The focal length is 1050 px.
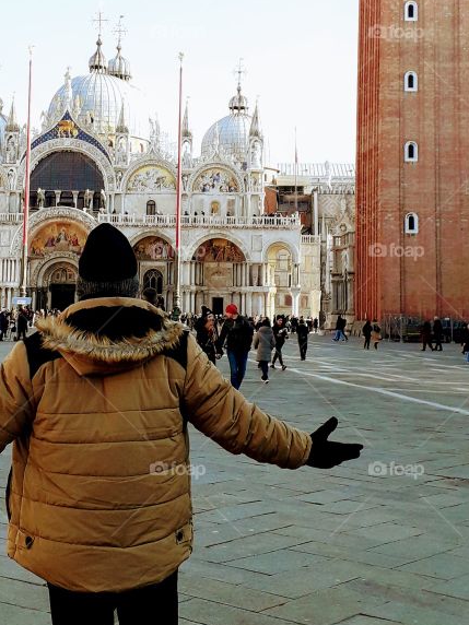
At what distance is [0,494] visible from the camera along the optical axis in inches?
298

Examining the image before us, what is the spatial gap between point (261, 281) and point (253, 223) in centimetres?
343

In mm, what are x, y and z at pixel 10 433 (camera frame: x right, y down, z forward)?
(-588, 314, 2762)

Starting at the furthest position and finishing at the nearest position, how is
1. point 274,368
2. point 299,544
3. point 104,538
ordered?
point 274,368 → point 299,544 → point 104,538

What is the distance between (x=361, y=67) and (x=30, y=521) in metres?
44.3

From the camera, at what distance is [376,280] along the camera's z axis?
1607 inches

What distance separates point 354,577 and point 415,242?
35302mm

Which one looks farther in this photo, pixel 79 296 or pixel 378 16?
pixel 378 16

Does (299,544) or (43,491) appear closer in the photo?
(43,491)

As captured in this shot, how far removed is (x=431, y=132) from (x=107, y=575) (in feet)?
128

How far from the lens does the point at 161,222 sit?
61934mm

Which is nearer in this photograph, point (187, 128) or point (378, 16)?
point (378, 16)

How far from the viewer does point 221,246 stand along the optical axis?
62.4 meters

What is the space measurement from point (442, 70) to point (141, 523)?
3953 centimetres

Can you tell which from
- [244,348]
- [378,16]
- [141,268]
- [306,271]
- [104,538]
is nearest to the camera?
[104,538]

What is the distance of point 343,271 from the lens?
60.1 m

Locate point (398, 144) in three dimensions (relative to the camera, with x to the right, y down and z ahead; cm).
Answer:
(623, -641, 3997)

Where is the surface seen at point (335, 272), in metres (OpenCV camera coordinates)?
(5.96, -2.44, 63.25)

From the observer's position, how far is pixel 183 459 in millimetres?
2887

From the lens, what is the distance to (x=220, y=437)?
115 inches

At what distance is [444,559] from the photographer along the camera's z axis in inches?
235

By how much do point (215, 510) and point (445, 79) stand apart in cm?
3553

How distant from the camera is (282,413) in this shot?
42.6 ft
